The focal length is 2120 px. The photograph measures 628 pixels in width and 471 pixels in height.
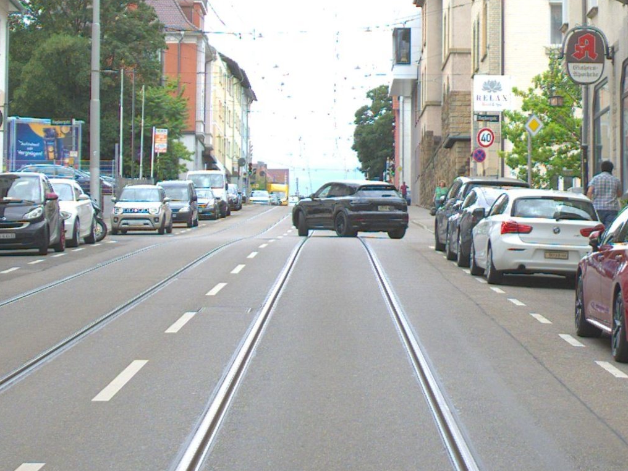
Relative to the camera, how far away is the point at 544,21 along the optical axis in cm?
7876

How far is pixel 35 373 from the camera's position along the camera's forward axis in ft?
52.8

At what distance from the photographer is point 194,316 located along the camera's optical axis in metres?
22.5

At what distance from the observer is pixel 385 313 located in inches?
928

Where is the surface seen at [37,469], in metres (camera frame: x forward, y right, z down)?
(11.06, -1.44, 1.21)

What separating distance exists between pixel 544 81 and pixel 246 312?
56335 mm

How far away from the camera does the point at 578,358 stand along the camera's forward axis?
18346 mm

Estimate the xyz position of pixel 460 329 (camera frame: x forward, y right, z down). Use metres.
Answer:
(20.97, 1.45, 0.92)

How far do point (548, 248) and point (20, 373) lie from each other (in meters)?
15.3

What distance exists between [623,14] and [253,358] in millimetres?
28804

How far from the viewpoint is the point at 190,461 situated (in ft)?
37.4

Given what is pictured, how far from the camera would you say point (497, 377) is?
53.0ft

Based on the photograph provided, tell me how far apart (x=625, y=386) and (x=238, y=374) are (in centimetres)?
297

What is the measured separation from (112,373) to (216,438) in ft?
12.2

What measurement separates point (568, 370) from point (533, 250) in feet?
43.8

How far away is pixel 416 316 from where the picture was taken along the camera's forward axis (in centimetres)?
2329

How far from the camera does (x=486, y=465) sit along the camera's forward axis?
11319 mm

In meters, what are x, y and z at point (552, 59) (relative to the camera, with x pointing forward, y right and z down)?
(78.75, 8.88, -6.50)
